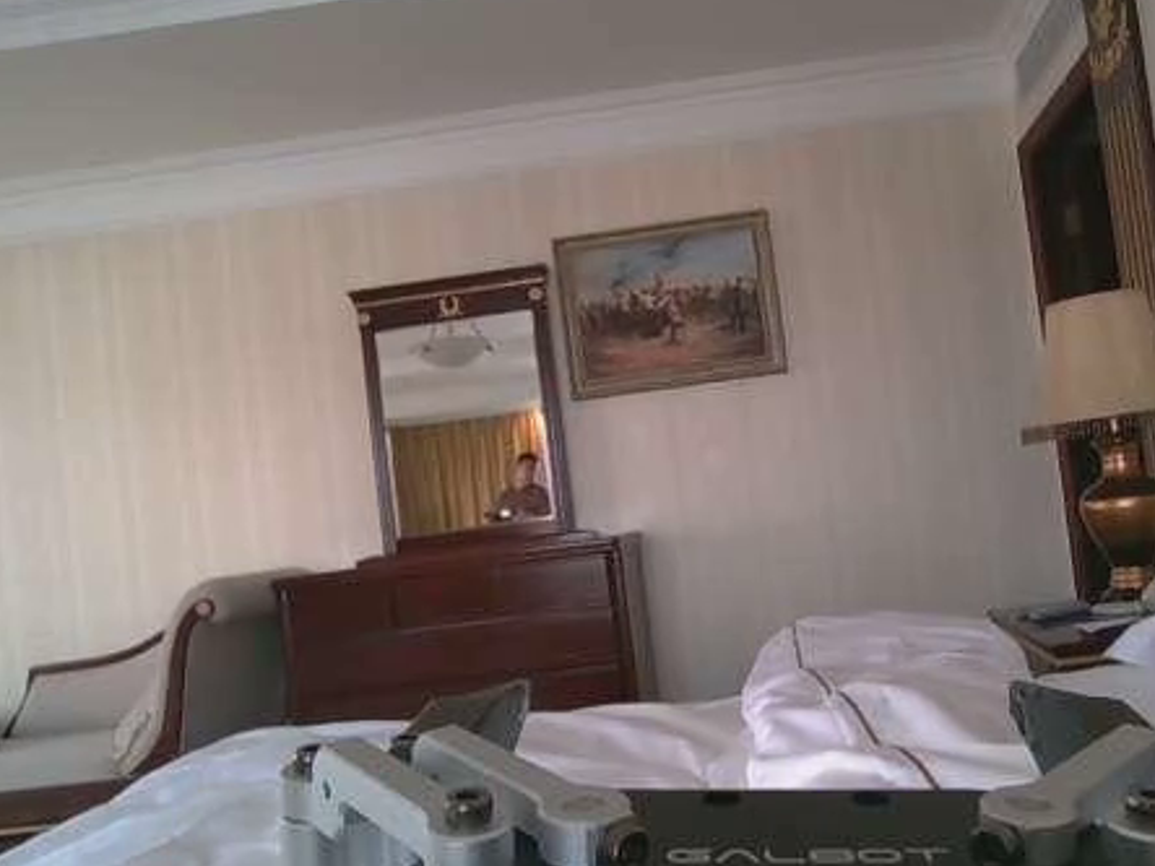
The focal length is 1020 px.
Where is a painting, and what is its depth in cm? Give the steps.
Location: (667, 305)
Opposite edges: (565, 319), (776, 290)
Size in pixels = sqrt((776 - 565)^2 + (319 - 290)^2) = 213 px
Actual size ≈ 77.3 cm
Depth = focal length * actual size / size in pixels = 1020 * 77.3 / 213 = 370.2 cm
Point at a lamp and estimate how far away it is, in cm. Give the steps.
Location: (1112, 370)
Opposite edges: (1090, 537), (1137, 292)
Size in pixels = sqrt((1137 - 1090)^2 + (537 - 292)^2) = 249 px
Actual size ≈ 57.7 cm
Depth = focal length * actual size / size in pixels = 1020 * 57.7 / 249 = 236.4 cm
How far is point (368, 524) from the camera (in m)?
3.738
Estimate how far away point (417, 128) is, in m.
3.728
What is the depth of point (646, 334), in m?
3.702
